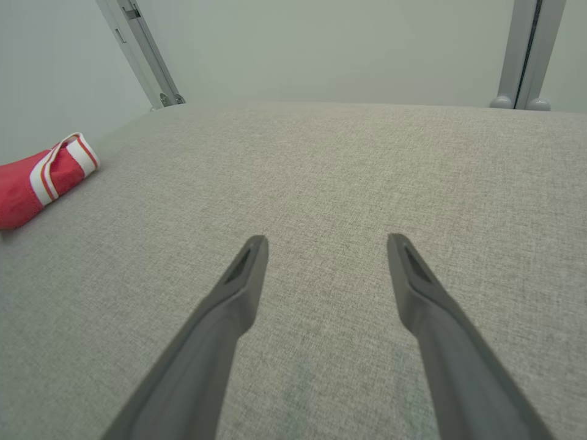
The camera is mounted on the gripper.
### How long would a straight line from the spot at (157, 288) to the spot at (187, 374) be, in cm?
Estimated: 16.6 cm.

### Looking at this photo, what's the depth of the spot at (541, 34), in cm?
It's about 47.5 cm away.

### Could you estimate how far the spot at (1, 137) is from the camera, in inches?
About 26.6 in.

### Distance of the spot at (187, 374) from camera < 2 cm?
no

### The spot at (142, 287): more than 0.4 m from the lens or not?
no

